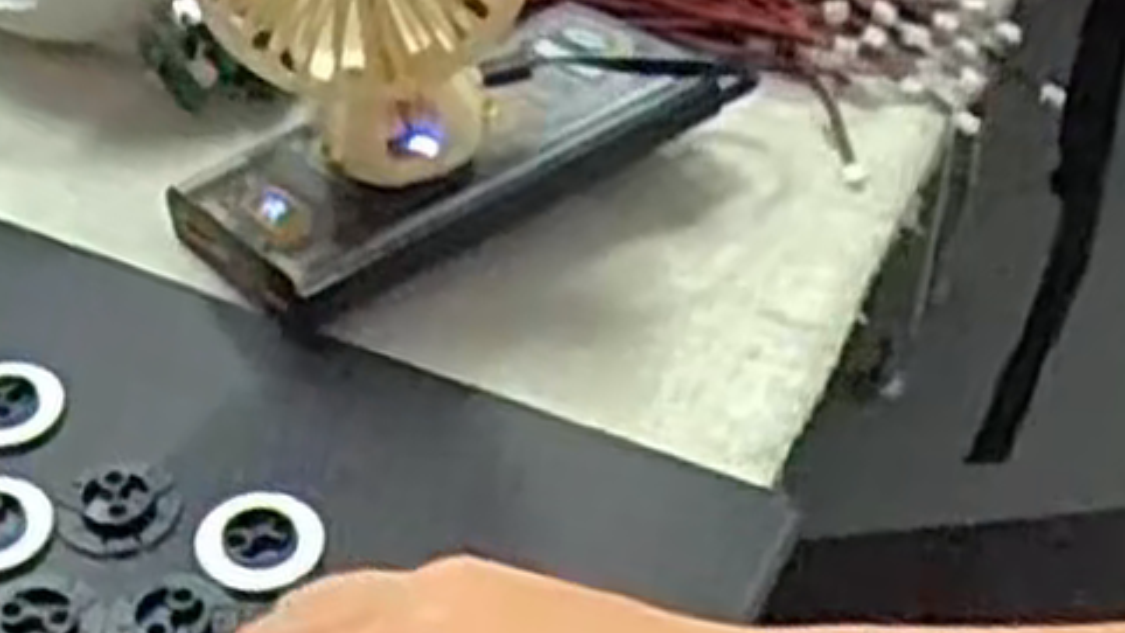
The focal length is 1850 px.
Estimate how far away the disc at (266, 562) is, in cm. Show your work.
Opposite edges: (192, 541), (326, 541)
Actual size ~ 3.0 cm
Size in pixels = 326 - 192 = 134 px
Distance from the camera = focal length * actual size / size in pixels = 1850 * 3.0 / 134 = 41.4 cm
